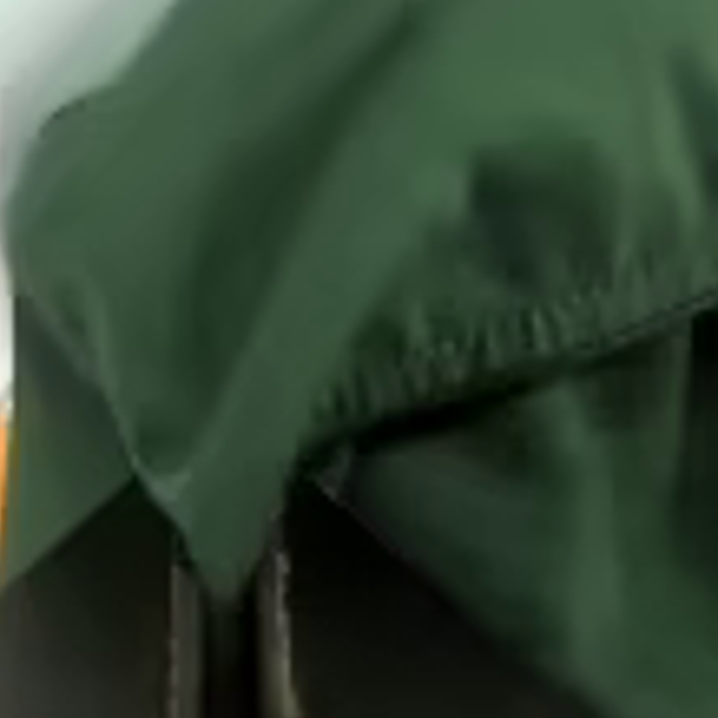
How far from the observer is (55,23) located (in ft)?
0.628

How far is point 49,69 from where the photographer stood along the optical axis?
7.56 inches

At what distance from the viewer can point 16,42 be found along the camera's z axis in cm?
18.9

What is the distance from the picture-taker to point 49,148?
0.190 meters

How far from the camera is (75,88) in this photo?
19.5 cm

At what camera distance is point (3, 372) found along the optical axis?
0.646 feet
